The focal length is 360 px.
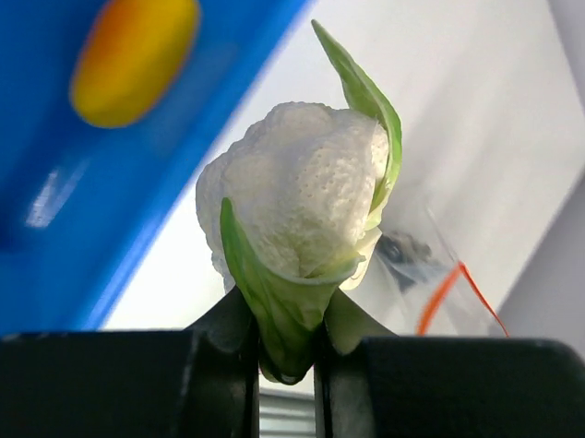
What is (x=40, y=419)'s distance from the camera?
29 mm

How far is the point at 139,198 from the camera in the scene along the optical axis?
0.220 meters

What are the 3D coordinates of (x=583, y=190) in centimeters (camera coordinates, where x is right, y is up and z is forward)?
(68.0, 6.6, 82.6)

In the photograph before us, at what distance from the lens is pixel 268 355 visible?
9.7 centimetres

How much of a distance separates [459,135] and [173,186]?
476 mm

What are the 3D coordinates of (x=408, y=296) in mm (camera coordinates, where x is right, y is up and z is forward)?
(198, -132, 612)

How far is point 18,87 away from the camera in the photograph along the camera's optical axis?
252 mm

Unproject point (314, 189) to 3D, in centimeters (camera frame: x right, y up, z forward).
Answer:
(0.5, 0.8, 9.3)

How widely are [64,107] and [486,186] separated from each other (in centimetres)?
63.5

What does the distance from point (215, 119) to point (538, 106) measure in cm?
66.6

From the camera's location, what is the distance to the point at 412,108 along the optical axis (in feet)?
1.542

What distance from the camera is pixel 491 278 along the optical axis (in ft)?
2.509

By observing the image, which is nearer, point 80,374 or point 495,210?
point 80,374

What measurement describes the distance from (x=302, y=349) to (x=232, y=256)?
3.2 cm

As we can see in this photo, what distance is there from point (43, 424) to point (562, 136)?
923mm

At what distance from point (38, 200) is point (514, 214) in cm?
79.2

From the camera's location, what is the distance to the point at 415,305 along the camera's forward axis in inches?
24.99

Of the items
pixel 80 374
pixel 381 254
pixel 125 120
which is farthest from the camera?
pixel 381 254

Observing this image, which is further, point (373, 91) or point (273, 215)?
point (373, 91)

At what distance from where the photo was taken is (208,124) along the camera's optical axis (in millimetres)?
206

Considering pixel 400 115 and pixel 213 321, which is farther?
pixel 400 115

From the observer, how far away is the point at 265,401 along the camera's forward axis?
0.090 metres

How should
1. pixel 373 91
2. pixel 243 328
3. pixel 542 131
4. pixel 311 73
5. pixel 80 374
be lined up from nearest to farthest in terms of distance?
pixel 80 374, pixel 243 328, pixel 373 91, pixel 311 73, pixel 542 131
